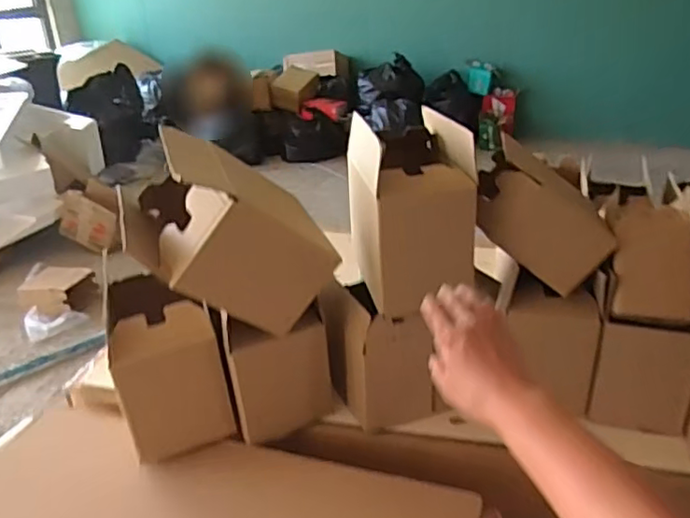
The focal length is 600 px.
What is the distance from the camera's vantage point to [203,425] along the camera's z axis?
80.4 centimetres

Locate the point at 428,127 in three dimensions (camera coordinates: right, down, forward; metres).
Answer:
(0.126, -0.198, 0.897)

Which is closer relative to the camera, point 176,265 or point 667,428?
point 176,265

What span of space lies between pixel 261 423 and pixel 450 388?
0.42 meters

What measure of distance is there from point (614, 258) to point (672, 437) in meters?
0.26

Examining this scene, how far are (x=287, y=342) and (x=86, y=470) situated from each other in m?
0.31

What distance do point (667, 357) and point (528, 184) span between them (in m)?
0.30

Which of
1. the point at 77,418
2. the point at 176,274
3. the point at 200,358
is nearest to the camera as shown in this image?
the point at 176,274

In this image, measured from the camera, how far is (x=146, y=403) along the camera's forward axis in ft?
2.48

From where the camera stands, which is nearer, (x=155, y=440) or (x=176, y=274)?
(x=176, y=274)

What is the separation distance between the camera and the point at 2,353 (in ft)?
7.89

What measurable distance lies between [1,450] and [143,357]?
0.961 ft

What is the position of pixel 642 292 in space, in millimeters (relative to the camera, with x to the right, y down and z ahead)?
(404, 45, 783)

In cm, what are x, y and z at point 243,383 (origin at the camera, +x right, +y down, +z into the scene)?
(-13.2, 16.3, 79.4)

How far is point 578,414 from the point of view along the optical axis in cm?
83.8

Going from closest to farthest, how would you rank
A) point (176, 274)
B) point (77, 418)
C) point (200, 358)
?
point (176, 274) → point (200, 358) → point (77, 418)

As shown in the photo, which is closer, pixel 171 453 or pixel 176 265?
pixel 176 265

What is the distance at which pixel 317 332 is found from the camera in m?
0.81

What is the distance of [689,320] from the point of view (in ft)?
2.48

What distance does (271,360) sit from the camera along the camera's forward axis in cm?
78.7

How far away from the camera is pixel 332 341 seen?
906 millimetres

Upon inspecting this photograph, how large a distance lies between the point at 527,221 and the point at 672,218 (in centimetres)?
19.6

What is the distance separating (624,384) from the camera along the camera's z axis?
807 mm
